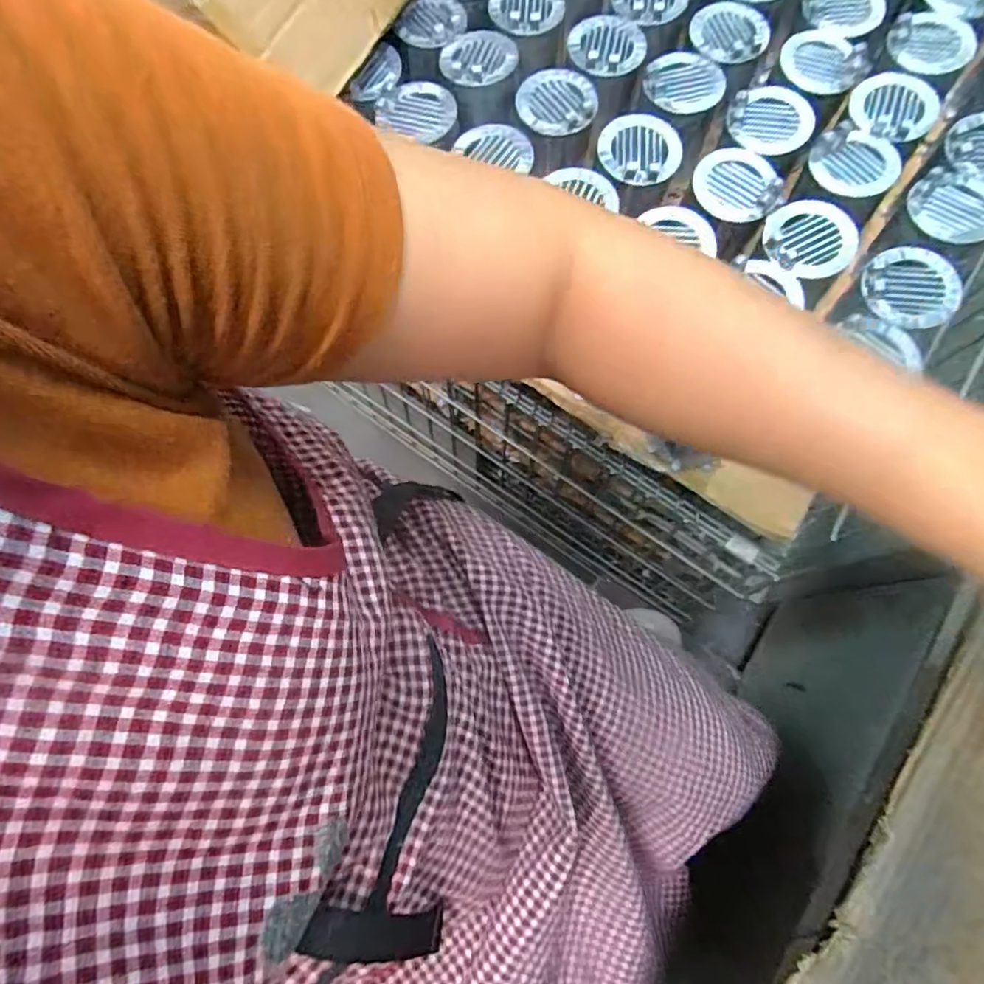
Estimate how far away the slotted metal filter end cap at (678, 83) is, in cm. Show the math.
Endpoints: (641, 83), (726, 83)
Physical span ≈ 9.3 cm
Span in pixels = 726 - 641 = 85 px
Focal length ≈ 580 px
Depth = focal length * physical span / span in pixels = 580 * 9.3 / 85 = 63.5 cm
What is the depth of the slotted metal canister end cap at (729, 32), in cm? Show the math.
Endpoints: (688, 32), (770, 32)
Physical span ≈ 9.2 cm
Span in pixels = 770 - 688 = 82 px
Depth = focal length * physical span / span in pixels = 580 * 9.2 / 82 = 65.1 cm
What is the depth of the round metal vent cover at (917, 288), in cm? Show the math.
Endpoints: (859, 288), (963, 288)
Physical span ≈ 9.8 cm
Span in pixels = 963 - 859 = 104 px
Depth = focal length * physical span / span in pixels = 580 * 9.8 / 104 = 54.7 cm
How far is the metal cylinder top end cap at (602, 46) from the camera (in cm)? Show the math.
Endpoints: (566, 46), (647, 46)
Physical span ≈ 9.0 cm
Span in pixels = 647 - 566 = 81 px
Depth = focal length * physical span / span in pixels = 580 * 9.0 / 81 = 64.4 cm
